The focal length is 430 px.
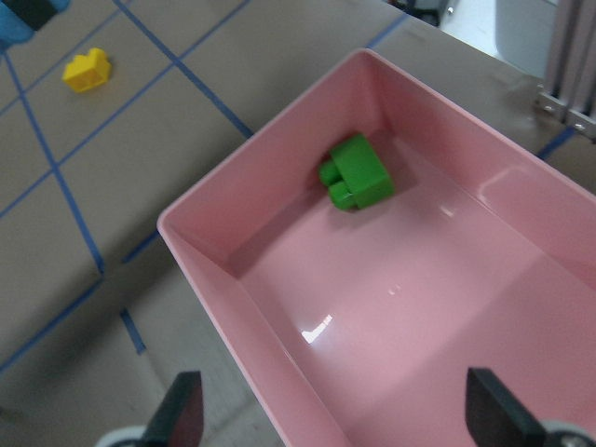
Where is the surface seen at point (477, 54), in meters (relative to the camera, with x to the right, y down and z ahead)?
(0.189, -0.180, 0.461)

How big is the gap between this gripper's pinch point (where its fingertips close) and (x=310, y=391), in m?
0.223

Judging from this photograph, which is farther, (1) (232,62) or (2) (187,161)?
(1) (232,62)

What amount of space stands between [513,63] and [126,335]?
0.532 m

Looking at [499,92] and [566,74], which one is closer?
[566,74]

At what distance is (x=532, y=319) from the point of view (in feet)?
1.103

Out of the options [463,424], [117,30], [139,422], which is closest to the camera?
[463,424]

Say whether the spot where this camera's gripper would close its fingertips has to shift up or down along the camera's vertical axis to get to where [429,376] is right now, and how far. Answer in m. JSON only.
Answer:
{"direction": "down", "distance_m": 0.065}

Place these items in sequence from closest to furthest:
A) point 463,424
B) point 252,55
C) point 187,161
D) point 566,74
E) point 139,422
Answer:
1. point 463,424
2. point 566,74
3. point 139,422
4. point 187,161
5. point 252,55

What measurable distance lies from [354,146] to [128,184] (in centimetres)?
31.5

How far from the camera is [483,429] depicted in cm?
13.1

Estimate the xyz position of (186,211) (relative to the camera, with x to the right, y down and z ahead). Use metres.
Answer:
(-0.102, -0.011, 0.392)

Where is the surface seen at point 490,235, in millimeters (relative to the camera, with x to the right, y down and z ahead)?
(164, 10, 374)

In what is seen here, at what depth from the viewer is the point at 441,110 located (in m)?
0.338

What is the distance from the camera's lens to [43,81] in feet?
2.510

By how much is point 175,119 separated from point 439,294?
1.369 feet

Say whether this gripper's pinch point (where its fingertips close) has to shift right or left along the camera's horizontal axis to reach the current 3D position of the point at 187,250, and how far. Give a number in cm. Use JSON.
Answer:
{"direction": "left", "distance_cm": 11.1}

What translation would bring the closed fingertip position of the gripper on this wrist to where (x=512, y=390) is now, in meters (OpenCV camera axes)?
(0.147, 0.067, 0.162)

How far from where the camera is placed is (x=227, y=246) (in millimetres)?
452

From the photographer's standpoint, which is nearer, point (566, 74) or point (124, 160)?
point (566, 74)

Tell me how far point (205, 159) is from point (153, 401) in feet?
0.921

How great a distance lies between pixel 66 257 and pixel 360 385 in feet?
1.348

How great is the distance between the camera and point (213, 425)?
395mm

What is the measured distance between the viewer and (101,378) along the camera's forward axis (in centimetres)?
45.9

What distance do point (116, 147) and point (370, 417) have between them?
0.488 metres

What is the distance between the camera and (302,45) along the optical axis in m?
0.565

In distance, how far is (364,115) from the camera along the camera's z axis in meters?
0.445
